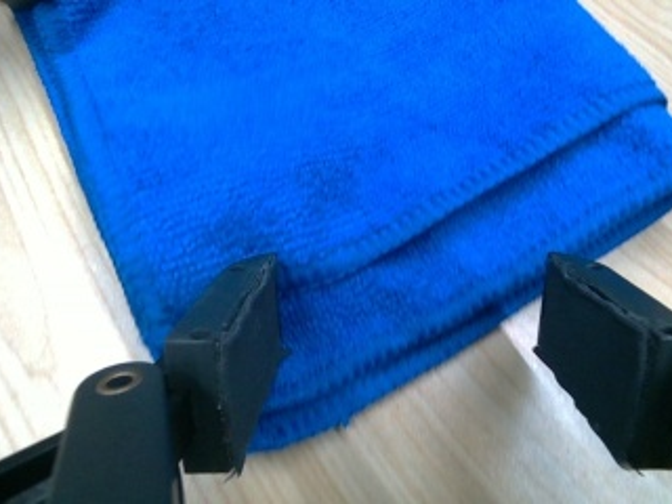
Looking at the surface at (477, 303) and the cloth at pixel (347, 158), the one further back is the cloth at pixel (347, 158).
